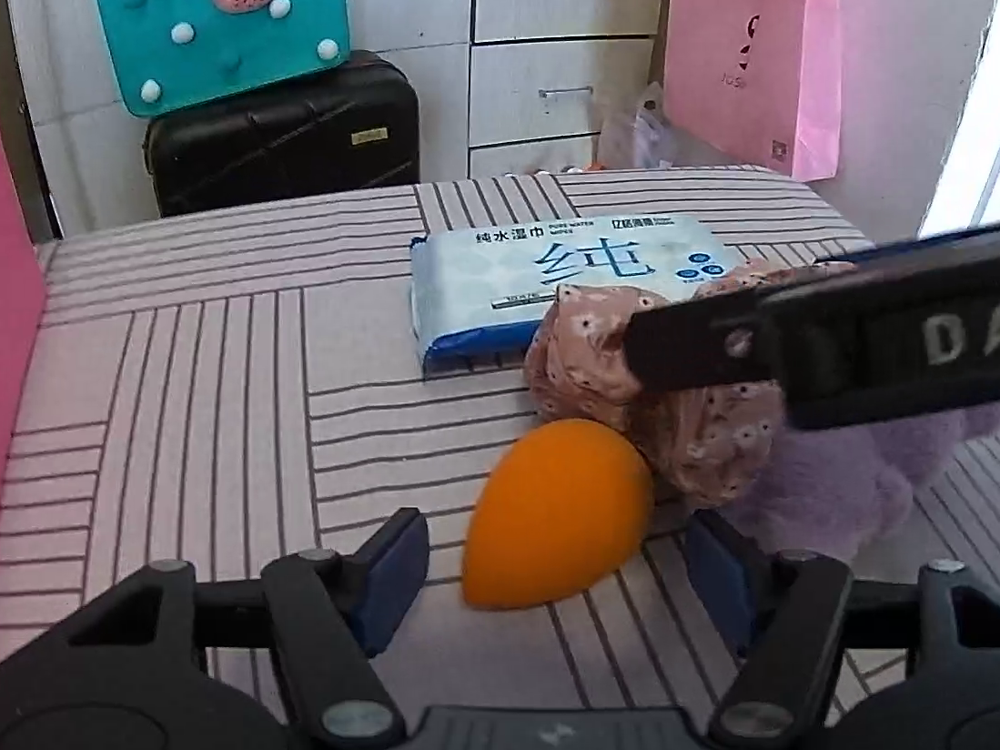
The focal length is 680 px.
How far would I have to move to get from the orange sponge at pixel (566, 503) to the purple plush at pixel (833, 491) in a straight line? -> 0.067 m
I'd like the distance from the camera to the purple plush. -> 0.156 m
Work out whether the orange sponge or the black suitcase is the more distant one. -> the black suitcase
What does the orange sponge measure across? -> 0.041 m
